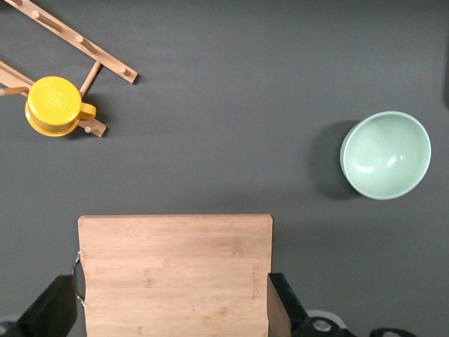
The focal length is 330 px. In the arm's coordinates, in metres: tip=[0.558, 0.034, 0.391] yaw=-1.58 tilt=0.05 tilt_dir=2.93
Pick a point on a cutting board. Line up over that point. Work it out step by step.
Cutting board: pixel (174, 277)
Spot straight below the gripper: (189, 175)
Gap right in the picture ≈ -0.029 m
Gap up in the picture ≈ -0.179 m
Picture right, in the arm's axes = (cos(yaw), sin(yaw)) = (cos(-1.58), sin(-1.58)) = (-0.009, -1.000)
Picture up, in the arm's axes = (-sin(yaw), cos(yaw)) = (1.000, -0.009)
Move = gap right × picture right + gap up × picture up = -0.029 × (-0.009, -1.000) + (-0.179) × (1.000, -0.009) = (-0.179, 0.031) m
Goal = tip + move = (0.558, 0.034) + (-0.179, 0.031) = (0.379, 0.065) m
Length of the move = √((-0.179)² + 0.031²) = 0.182 m
Lined up already (within 0.02 m)? 0.182 ≥ 0.02, so no
